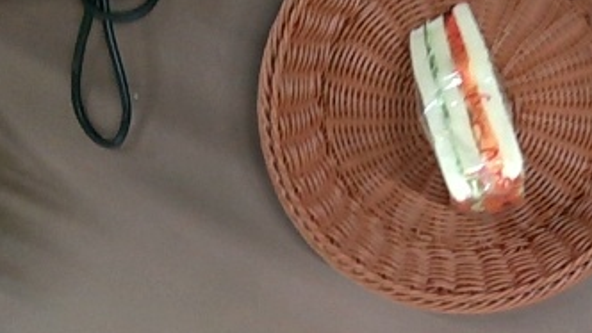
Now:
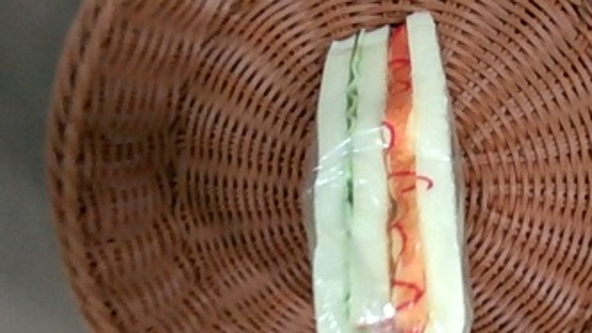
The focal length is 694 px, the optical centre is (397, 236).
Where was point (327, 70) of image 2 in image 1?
[412, 48]
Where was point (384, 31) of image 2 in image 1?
[440, 18]
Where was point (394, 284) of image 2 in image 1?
[481, 151]
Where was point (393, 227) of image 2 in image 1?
[473, 123]
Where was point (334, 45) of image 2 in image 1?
[412, 33]
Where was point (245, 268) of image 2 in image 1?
[378, 179]
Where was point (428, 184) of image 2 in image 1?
[487, 97]
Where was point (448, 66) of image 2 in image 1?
[482, 31]
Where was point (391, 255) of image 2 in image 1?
[476, 137]
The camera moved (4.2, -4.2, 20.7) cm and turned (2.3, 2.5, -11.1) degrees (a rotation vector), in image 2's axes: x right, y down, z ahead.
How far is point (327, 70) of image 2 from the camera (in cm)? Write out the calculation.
Same point in image 1: (412, 48)
Lens distortion: small
Corrected for the turn = (412, 48) rotated by (-2.3, -2.5, 11.1) degrees = (415, 81)
Parallax in x = 415 − 327 = 88 px
Pixels from centre = 415 − 397 = 18 px
Depth = (focal length × move right − pixels from centre × move ahead) / parallax = (694 × 4.2 − 18 × 20.7) / 88 = (2914.8 − 372.6) / 88 = 2542.2 / 88 = 28.9 cm
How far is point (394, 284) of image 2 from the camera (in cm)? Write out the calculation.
Same point in image 1: (481, 151)
Lens distortion: small
Corrected for the turn = (481, 151) rotated by (-2.3, -2.5, 11.1) degrees = (462, 194)
Parallax in y = 194 − 284 = -90 px
Pixels from centre = 194 − 236 = -42 px
Depth = (focal length × move down − pixels from centre × move ahead) / parallax = (694 × (-4.2) − (-42) × 20.7) / (-90) = (-2914.8 − (-869.4)) / (-90) = -2045.4 / (-90) = 22.7 cm
